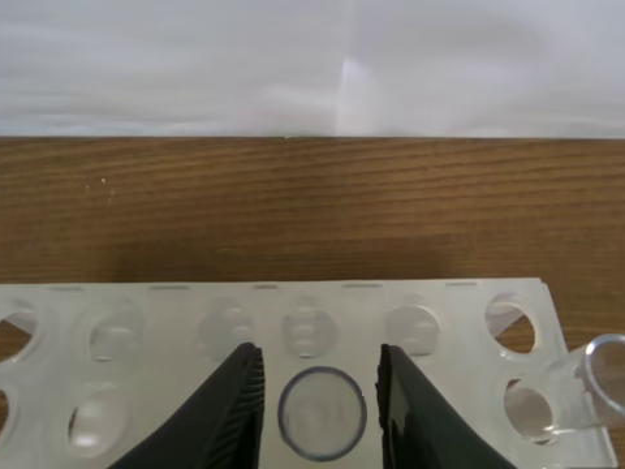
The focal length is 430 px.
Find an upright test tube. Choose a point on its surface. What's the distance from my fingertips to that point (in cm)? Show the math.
Where the fingertips would meet: pixel (322, 365), depth ≈ 9.8 cm
Upright test tube: pixel (320, 411), depth ≈ 12.4 cm
Ahead = object depth - fingertip depth = 12.4 - 9.8 = 2.6 cm
Right of the fingertips ≈ 0.0 cm
Down from the fingertips ≈ 2.1 cm
Total distance = √(ahead² + right² + down²) = √(2.6² + 0.0² + 2.1²) = 3.3 cm
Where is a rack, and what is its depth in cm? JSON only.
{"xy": [164, 340], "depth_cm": 12.8}
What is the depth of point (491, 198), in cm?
26.8
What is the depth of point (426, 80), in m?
0.251
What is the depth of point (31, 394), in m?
0.121
